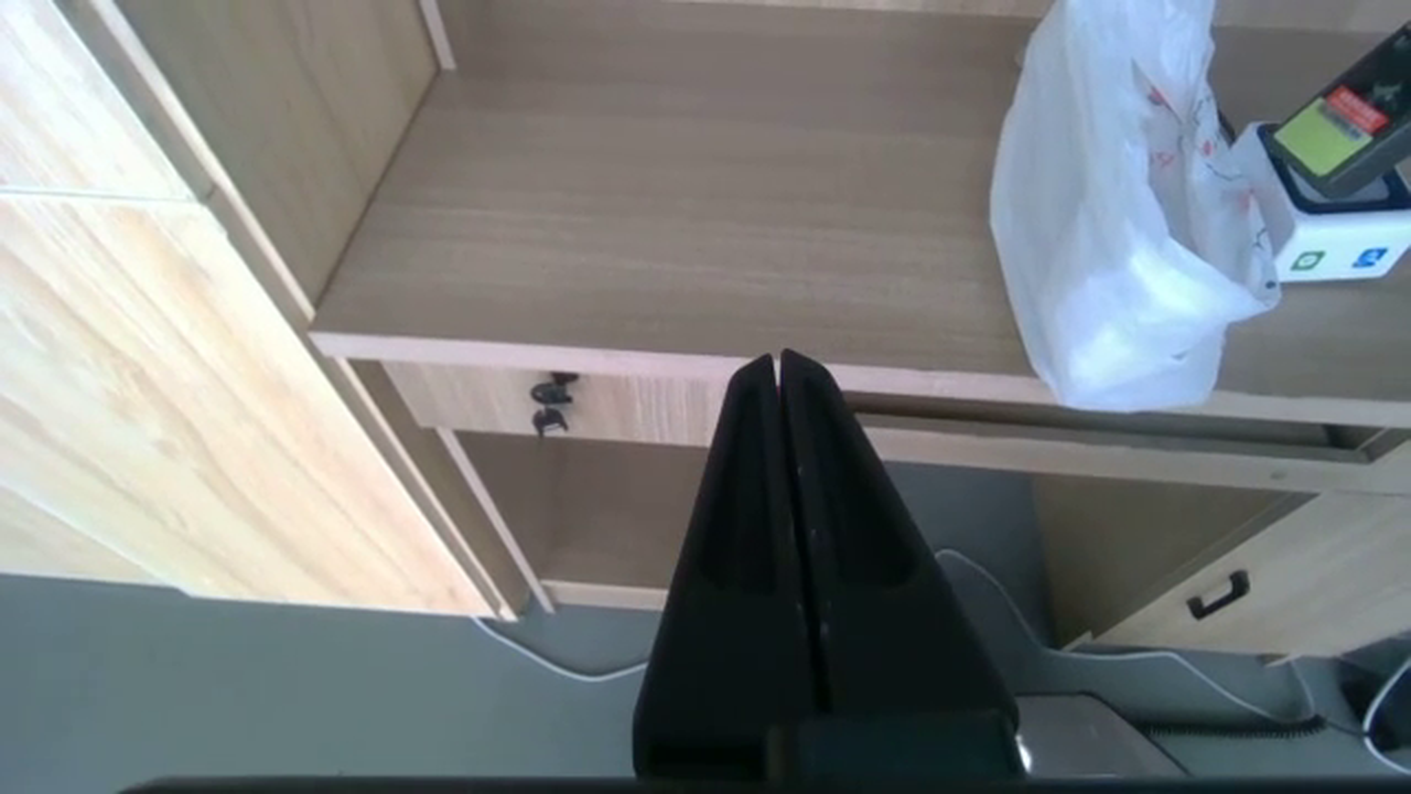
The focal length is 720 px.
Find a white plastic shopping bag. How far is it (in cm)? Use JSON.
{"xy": [1114, 199], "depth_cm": 40.5}
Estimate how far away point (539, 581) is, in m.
1.031
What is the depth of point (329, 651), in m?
1.119
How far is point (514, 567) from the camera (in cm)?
102.3
